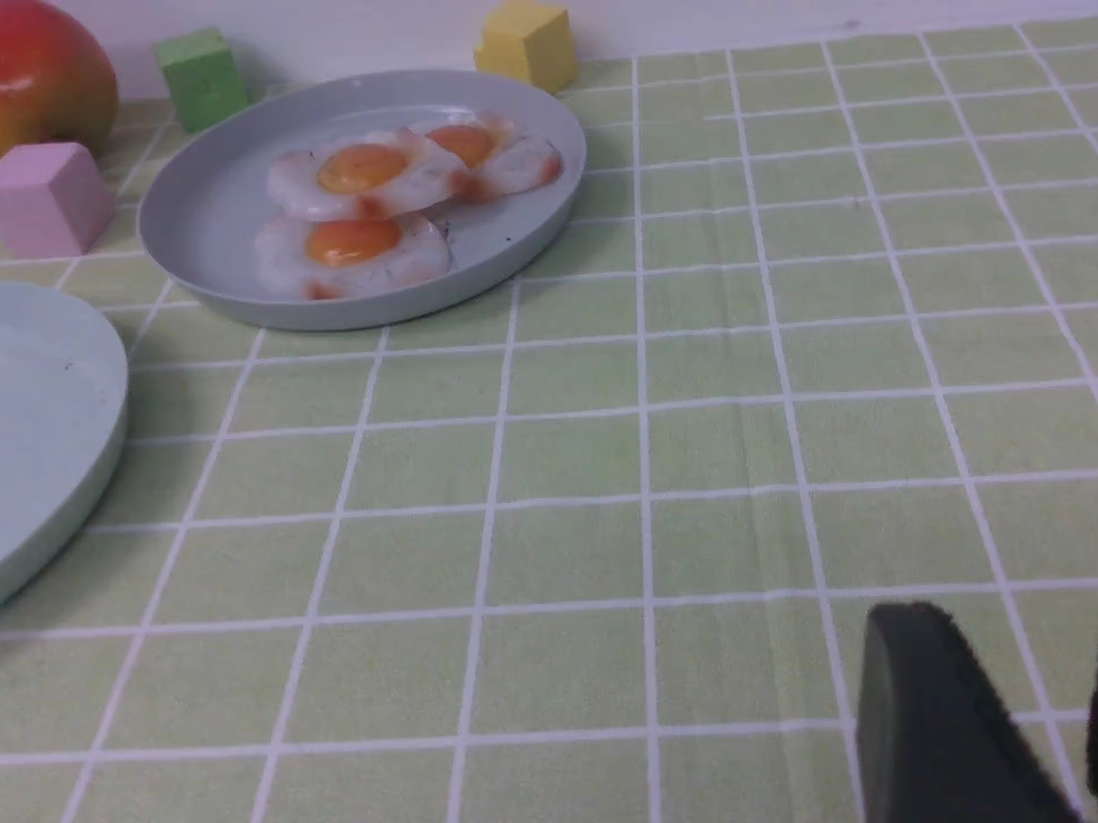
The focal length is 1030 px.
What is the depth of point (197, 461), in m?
0.35
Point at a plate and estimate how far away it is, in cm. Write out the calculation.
Pixel: (208, 207)
Opposite edges: (147, 251), (585, 150)
Apparent size = sqrt((585 - 147)**2 + (251 - 150)**2) = 449 px
Real size ~ 18.5 cm
Distance = focal length * real size / apparent size = 1030 * 18.5 / 449 = 42.4 cm
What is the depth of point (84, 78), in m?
0.48
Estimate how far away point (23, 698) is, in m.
0.28
